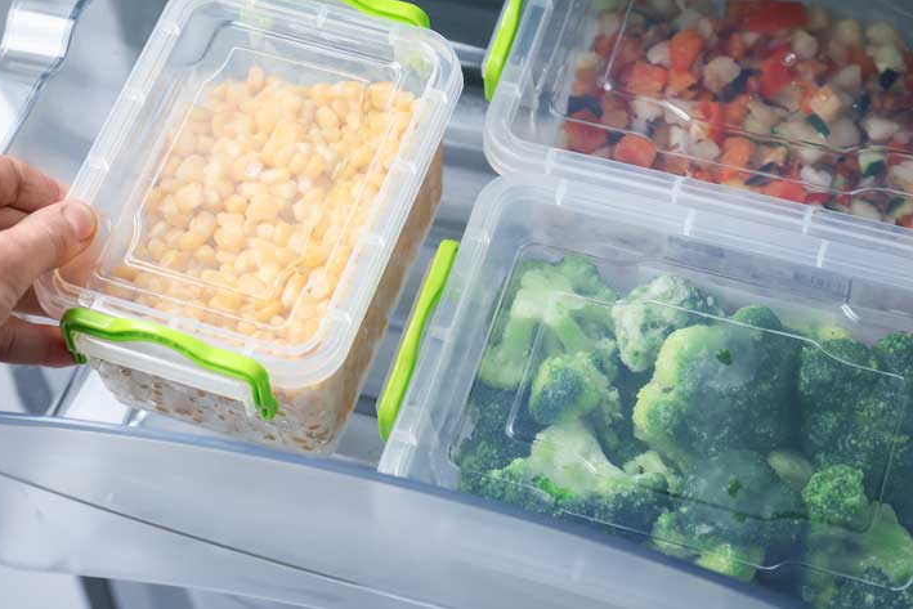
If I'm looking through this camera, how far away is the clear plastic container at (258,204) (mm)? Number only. 817
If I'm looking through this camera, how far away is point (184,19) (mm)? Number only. 870
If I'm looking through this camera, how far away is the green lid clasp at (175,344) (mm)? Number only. 751
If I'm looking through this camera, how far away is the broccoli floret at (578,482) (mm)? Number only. 802
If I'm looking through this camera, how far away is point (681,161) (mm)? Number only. 871
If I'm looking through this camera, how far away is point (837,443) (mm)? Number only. 798
